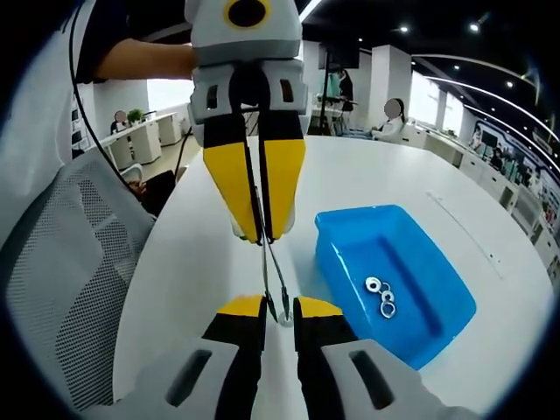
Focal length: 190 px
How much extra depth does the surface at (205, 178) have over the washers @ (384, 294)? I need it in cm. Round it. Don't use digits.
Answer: twenty-one centimetres
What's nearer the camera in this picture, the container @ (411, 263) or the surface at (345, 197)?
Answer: the container @ (411, 263)
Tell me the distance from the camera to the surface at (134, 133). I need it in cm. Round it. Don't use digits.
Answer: two hundred nineteen centimetres
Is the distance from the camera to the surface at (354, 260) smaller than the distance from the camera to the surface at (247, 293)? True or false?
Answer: false
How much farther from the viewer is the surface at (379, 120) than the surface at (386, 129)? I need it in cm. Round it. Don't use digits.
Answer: one hundred fifty-nine centimetres
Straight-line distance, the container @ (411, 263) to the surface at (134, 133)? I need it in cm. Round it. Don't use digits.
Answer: three hundred sixty-four centimetres
